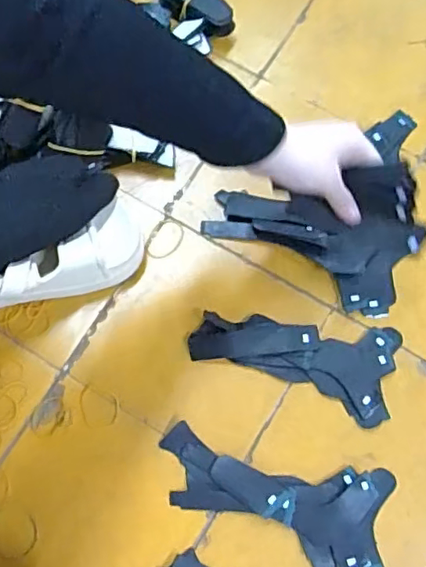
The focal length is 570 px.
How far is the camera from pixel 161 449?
541 mm

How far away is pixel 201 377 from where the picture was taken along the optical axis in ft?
1.854

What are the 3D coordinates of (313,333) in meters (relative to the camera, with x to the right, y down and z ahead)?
(0.100, 0.050, 0.576)

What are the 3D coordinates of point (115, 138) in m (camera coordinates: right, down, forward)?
(-0.102, -0.150, 0.606)

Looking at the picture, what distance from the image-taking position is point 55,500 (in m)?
0.522

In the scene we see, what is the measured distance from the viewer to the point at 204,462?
1.761 feet

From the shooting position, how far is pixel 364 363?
1.869ft

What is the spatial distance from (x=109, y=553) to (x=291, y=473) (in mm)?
187

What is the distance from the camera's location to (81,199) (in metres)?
0.552

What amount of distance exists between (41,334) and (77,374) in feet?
0.181

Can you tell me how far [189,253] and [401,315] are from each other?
0.737ft

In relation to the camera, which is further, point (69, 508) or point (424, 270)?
point (424, 270)

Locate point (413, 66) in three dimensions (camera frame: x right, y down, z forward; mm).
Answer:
(222, -241, 681)

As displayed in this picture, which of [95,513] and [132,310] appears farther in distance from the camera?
[132,310]

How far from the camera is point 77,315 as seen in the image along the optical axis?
0.582 meters

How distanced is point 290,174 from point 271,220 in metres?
0.136

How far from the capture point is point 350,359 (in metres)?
0.569

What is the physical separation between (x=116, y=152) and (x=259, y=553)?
42.6 cm

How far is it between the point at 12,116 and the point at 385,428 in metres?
0.483

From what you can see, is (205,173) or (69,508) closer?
(69,508)

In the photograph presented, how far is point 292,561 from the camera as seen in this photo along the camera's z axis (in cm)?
51.2
